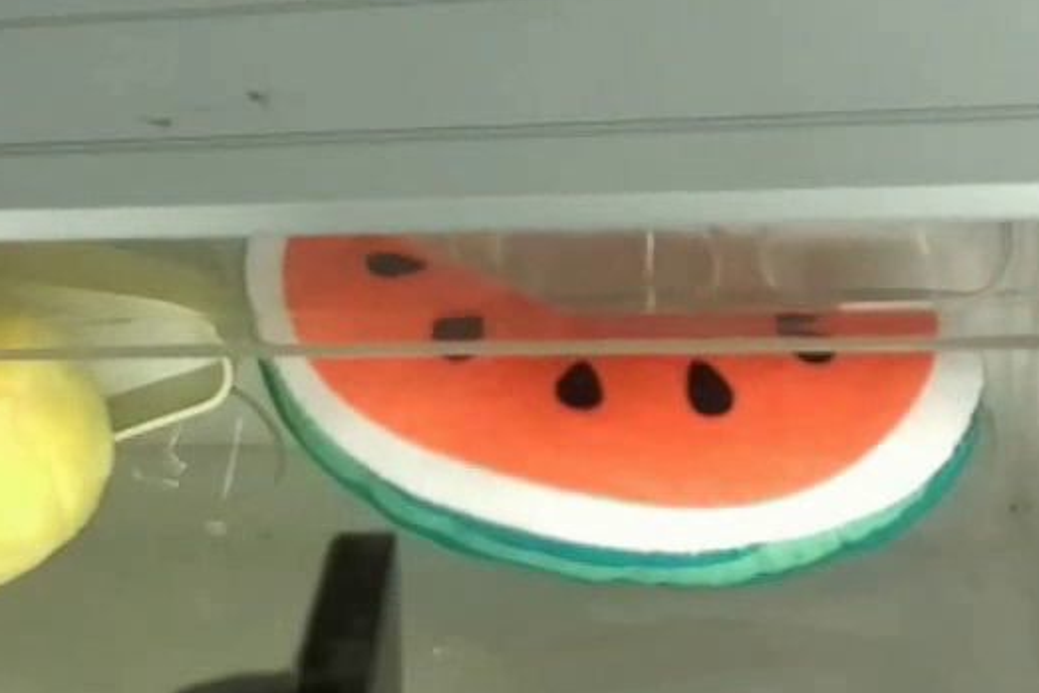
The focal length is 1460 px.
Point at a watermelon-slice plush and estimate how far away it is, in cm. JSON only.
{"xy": [668, 469], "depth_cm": 24.9}
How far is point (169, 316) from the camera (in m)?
0.267
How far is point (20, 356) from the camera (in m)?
0.237
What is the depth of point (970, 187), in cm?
18.5
